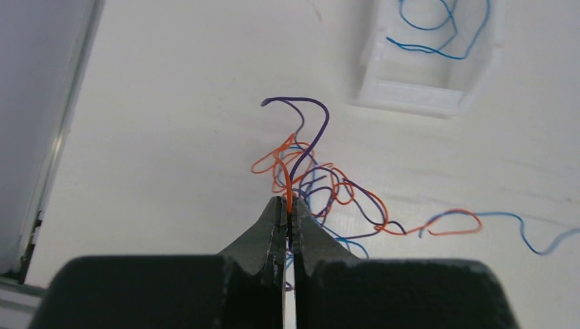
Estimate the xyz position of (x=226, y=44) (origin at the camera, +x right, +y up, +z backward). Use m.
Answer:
(-0.081, 0.146, -0.353)

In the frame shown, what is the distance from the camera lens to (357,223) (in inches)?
13.25

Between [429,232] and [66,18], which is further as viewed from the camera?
[66,18]

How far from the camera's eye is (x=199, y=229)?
1.106 feet

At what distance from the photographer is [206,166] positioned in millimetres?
342

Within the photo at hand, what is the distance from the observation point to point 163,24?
35.6 centimetres

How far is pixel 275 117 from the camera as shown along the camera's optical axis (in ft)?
1.134

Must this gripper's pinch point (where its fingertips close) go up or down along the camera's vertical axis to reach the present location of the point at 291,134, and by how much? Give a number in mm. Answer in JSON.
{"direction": "up", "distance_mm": 56}

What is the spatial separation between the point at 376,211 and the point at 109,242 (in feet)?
1.009

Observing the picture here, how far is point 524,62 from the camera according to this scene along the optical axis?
13.68 inches

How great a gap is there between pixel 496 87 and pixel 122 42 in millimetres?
450

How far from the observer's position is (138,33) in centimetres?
35.5

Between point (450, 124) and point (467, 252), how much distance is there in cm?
14.7

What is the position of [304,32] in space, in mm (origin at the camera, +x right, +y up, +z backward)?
(13, 161, -353)

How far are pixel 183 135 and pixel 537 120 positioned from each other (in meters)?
0.414

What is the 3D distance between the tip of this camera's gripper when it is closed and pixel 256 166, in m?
0.198

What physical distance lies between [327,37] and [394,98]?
4.40 inches

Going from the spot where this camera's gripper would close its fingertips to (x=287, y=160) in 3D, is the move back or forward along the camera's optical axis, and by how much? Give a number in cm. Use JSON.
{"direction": "forward", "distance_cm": 19.2}

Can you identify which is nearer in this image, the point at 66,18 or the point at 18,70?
the point at 18,70

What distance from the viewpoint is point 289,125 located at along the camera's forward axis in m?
0.345

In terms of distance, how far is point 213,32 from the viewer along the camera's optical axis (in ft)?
1.162

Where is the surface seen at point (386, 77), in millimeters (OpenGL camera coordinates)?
(108, 105, -346)

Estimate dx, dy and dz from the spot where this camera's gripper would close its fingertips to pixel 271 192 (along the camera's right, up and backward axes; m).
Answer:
(-0.024, -0.010, -0.190)

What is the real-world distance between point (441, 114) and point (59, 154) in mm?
451
